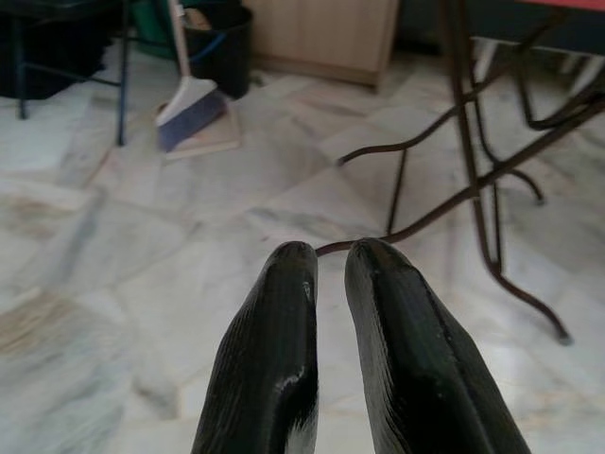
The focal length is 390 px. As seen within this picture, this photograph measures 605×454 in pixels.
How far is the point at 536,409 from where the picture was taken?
0.785m

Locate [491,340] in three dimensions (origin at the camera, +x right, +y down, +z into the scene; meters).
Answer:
(0.418, 0.251, 0.870)

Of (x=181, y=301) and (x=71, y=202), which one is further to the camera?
(x=71, y=202)

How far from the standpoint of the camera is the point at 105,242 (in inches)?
39.44

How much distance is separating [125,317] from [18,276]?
30.5 centimetres

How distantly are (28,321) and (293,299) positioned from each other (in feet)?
3.385

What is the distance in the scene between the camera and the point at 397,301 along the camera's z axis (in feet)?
0.223

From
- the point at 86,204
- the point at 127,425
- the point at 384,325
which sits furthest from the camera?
the point at 86,204

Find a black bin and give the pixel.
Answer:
[222,48]

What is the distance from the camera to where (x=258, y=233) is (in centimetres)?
104.2

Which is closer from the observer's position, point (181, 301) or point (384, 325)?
point (384, 325)

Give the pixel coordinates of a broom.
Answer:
(193,103)

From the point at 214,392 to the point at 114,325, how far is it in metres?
0.923

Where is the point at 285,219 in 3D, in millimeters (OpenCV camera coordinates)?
(-60, -26, 1079)

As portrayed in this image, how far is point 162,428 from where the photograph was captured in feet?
2.413

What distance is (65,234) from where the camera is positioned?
101.6 cm

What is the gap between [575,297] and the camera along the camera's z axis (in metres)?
0.952

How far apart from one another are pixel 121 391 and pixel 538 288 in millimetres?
992

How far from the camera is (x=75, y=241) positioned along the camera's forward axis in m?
1.001
